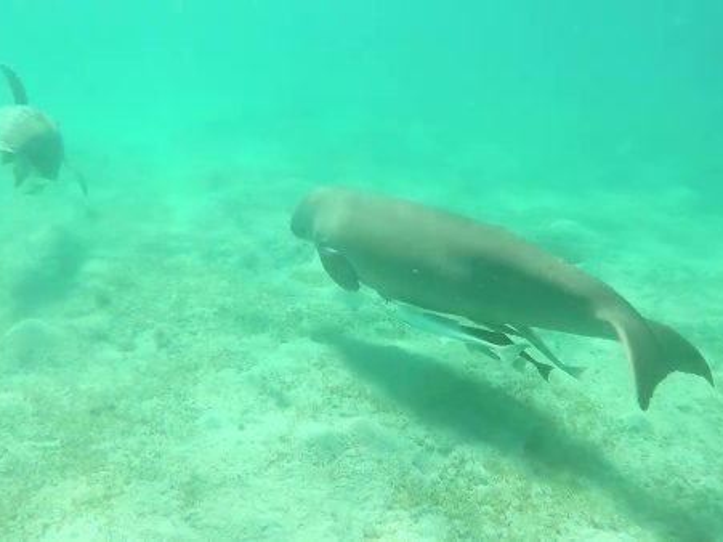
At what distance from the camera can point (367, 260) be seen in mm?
6649

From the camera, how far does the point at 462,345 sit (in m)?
7.51

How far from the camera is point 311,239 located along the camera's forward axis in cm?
789

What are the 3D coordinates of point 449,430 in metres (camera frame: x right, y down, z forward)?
(0.78, 1.43, 5.72)

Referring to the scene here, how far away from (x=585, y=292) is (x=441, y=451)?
5.88 ft

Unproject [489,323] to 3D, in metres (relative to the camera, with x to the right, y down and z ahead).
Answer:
(1.20, 0.49, 6.04)

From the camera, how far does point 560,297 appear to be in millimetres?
5441

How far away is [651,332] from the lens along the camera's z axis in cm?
502

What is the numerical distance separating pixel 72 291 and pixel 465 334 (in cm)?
581

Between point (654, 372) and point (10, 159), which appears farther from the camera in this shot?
point (10, 159)

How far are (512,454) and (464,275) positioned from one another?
161 cm

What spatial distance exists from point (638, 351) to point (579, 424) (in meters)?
1.60

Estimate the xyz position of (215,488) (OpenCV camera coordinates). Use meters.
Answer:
(-1.14, 1.70, 4.87)

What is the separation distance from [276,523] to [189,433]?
4.56 feet

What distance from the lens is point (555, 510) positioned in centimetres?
495

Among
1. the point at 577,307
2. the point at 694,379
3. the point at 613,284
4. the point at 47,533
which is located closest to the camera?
the point at 47,533

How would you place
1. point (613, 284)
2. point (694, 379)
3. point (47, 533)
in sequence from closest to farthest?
point (47, 533)
point (694, 379)
point (613, 284)

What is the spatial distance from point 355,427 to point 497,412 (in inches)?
55.5

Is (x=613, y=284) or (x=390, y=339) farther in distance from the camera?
(x=613, y=284)

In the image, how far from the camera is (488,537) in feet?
15.1

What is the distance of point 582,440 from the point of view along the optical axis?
5.87 m

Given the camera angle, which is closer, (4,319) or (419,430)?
(419,430)

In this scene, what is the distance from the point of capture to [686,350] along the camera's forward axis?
534 centimetres
